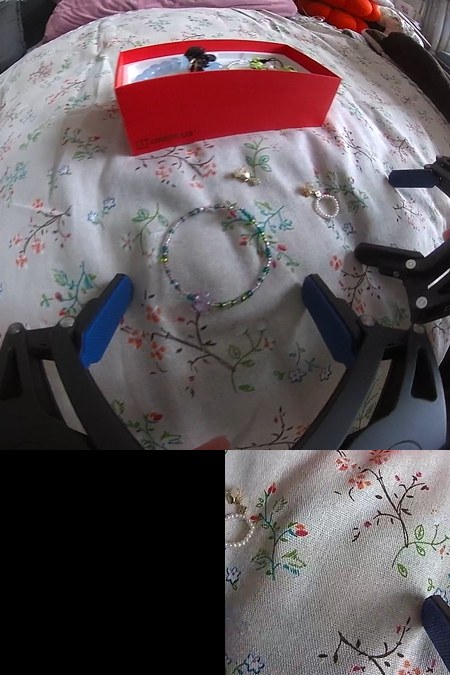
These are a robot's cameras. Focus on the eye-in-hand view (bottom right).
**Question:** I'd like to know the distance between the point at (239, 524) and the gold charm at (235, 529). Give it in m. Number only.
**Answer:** 0.004

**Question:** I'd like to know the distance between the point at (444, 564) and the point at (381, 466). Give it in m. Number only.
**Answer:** 0.063

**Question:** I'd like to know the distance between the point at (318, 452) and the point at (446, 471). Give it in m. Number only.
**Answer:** 0.079

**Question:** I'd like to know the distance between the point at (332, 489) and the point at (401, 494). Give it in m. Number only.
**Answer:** 0.038

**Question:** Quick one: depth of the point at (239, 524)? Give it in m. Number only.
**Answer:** 0.116

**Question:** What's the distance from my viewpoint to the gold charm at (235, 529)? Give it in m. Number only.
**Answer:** 0.115

